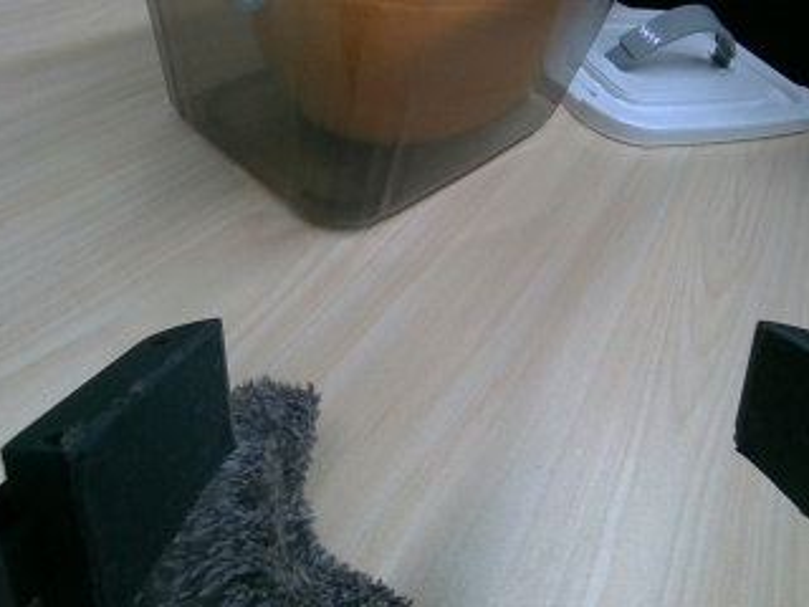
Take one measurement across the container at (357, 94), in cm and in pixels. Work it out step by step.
Actual span ~ 20.0 cm
Edge pixels: (180, 113), (552, 113)
Span in the image = 552 - 180 = 372 px
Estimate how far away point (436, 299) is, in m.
0.22
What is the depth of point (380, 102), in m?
0.20
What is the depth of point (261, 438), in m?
0.14
